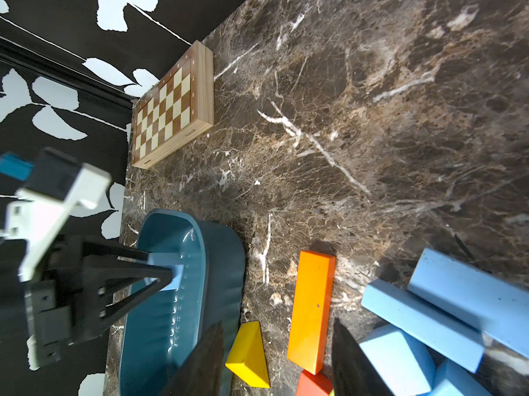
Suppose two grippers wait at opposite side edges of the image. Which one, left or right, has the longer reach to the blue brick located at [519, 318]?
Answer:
Left
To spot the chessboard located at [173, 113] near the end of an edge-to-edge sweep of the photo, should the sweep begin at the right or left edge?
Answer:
Right
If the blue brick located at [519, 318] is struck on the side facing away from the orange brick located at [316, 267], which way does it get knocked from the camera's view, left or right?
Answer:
Left
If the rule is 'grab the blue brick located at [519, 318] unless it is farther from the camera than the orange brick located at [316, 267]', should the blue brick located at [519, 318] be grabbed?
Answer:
Yes
